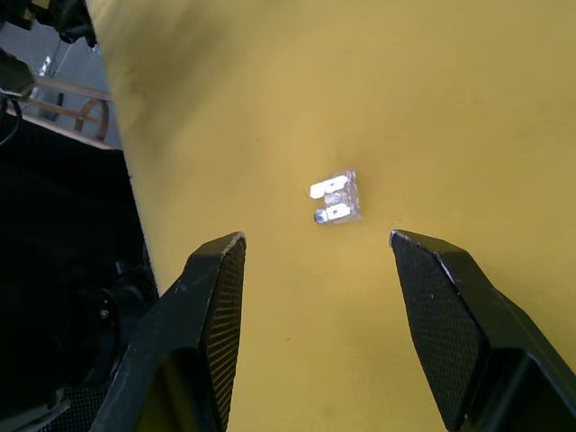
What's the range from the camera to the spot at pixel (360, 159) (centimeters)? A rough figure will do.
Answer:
Somewhere near 14 centimeters.
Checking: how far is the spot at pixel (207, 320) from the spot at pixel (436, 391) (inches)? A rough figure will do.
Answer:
2 inches
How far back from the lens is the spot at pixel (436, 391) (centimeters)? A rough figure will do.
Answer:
8 centimeters.
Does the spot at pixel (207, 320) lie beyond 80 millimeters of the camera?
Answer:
no
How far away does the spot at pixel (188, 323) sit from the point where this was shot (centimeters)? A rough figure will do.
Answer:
I'd estimate 6 centimeters.
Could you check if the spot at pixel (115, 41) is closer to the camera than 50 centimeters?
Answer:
yes
